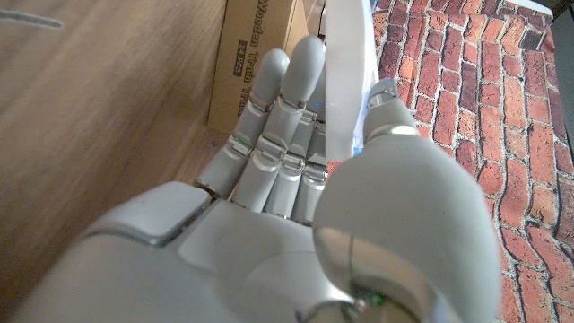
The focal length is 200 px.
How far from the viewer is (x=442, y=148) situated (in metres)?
0.573

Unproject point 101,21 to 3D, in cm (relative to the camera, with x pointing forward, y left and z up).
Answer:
(10.3, 9.8, 7.0)

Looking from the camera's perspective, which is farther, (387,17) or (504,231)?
(387,17)

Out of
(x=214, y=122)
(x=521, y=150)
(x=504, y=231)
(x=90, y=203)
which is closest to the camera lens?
(x=90, y=203)

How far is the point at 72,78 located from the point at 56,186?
0.051 meters

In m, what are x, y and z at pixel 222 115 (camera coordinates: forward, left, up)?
(0.209, 0.071, 0.052)

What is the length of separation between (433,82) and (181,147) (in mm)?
769

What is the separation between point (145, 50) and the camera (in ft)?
0.423

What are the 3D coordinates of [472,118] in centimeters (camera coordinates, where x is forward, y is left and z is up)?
(60.6, -55.1, 14.0)

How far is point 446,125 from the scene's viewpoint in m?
0.598

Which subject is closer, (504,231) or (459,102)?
(504,231)

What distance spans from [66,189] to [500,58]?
1.084m

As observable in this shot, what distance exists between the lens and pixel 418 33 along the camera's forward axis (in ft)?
2.400

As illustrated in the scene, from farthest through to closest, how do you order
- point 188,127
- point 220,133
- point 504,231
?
point 504,231
point 220,133
point 188,127

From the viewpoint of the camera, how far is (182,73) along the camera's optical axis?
0.164 metres

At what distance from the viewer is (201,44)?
176 millimetres

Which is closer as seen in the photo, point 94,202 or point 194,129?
point 94,202

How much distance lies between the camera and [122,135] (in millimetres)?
129

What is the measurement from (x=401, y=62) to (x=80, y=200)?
2.715 ft

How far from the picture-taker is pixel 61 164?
10.2 cm

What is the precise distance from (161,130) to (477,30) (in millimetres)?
1063

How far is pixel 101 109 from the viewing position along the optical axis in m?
0.113

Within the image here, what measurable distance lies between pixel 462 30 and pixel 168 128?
1023 millimetres
